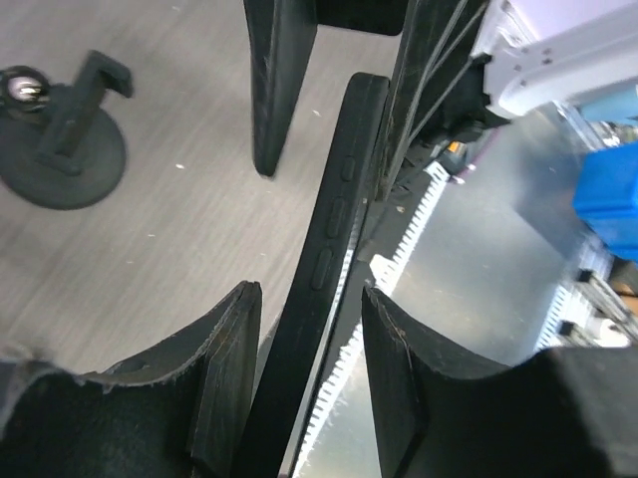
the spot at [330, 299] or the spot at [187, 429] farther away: spot at [330, 299]
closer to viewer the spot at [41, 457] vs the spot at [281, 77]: spot at [41, 457]
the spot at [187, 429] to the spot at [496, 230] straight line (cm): 67.0
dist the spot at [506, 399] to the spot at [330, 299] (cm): 6.0
